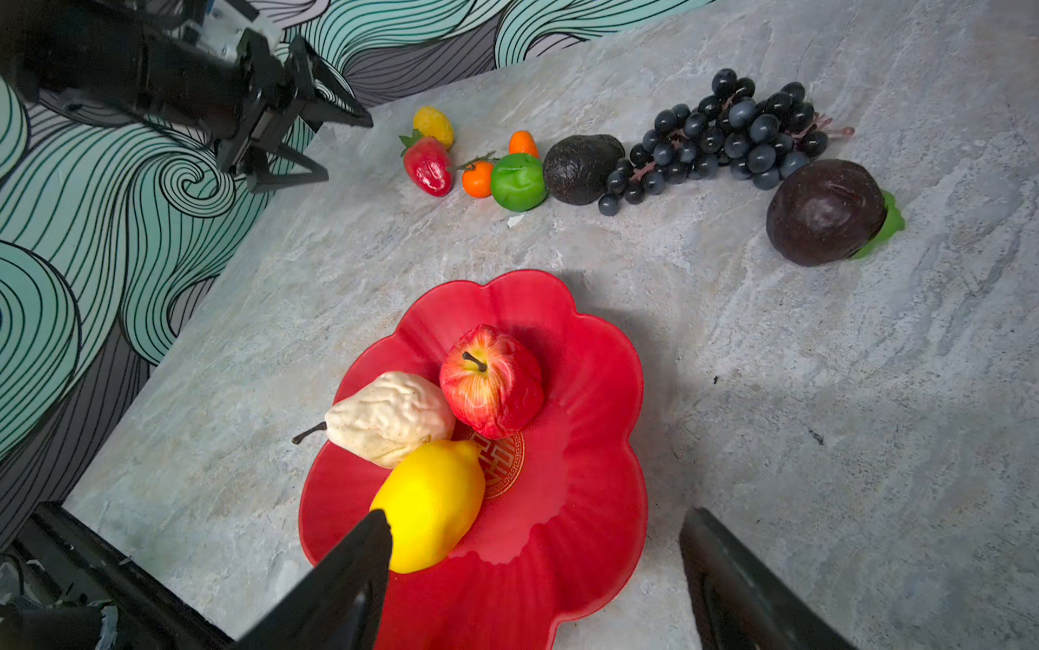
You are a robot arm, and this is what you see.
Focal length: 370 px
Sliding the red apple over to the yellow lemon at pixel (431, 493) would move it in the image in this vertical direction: down.
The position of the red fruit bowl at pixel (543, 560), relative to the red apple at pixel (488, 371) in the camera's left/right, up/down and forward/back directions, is 3.4 cm right, 10.4 cm down and 1.8 cm back.
